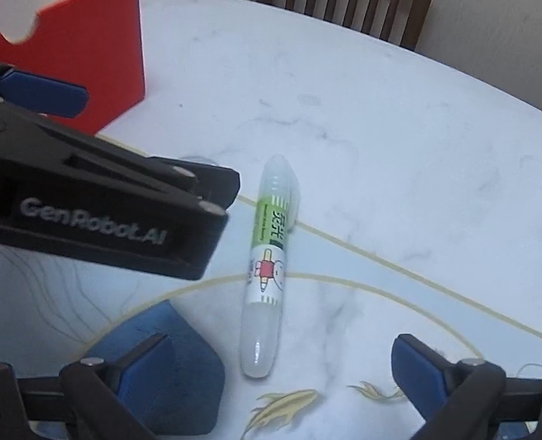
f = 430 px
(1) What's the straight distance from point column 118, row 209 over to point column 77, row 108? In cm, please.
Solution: About 14.7 centimetres.
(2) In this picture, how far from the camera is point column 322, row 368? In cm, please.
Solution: About 19.7 centimetres.
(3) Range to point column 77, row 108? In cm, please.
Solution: About 20.9 centimetres.
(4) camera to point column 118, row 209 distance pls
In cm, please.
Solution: About 9.2 centimetres.
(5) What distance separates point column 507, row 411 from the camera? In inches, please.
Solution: About 3.2 inches.
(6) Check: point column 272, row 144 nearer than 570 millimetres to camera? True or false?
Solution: True.
